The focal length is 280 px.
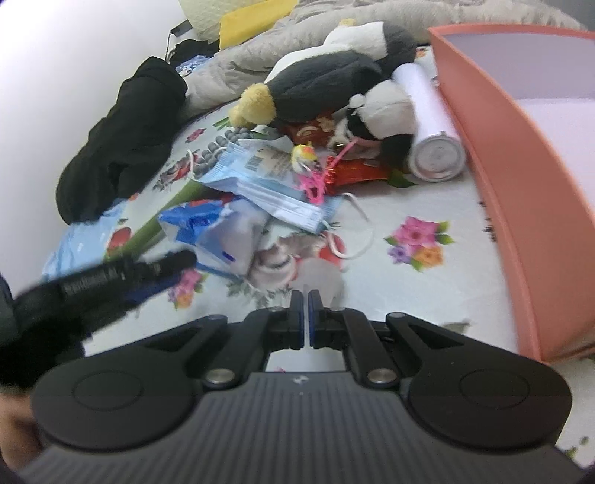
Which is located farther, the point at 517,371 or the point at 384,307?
the point at 384,307

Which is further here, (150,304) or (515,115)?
(150,304)

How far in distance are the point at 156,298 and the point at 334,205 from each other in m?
0.242

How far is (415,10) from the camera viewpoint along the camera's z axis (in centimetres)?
41.0

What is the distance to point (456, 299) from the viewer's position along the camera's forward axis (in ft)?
0.583

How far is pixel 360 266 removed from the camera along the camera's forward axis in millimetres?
229

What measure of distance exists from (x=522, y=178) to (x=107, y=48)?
2132 millimetres

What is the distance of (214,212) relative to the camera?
0.834 feet

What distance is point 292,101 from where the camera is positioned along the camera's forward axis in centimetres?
28.6

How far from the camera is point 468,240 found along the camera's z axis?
20.2cm

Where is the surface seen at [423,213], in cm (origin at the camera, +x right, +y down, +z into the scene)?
(11.2, -1.5, 23.8)

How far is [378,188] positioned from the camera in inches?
10.95

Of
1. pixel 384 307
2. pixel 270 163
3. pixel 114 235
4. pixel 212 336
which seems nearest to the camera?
pixel 212 336

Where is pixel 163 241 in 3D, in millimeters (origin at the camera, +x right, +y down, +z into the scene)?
(-204, 17, 373)

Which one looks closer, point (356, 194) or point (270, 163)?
point (356, 194)

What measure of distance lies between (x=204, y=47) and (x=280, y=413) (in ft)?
6.528

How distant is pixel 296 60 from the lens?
304 mm

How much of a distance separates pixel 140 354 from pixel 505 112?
0.679 ft

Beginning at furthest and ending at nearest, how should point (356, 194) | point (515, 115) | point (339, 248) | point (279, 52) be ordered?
point (279, 52) → point (356, 194) → point (339, 248) → point (515, 115)

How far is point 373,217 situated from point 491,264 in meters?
0.118

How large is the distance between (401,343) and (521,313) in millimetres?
130

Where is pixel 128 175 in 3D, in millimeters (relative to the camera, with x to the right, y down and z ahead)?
(-371, -117, 501)

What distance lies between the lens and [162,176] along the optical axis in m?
0.512
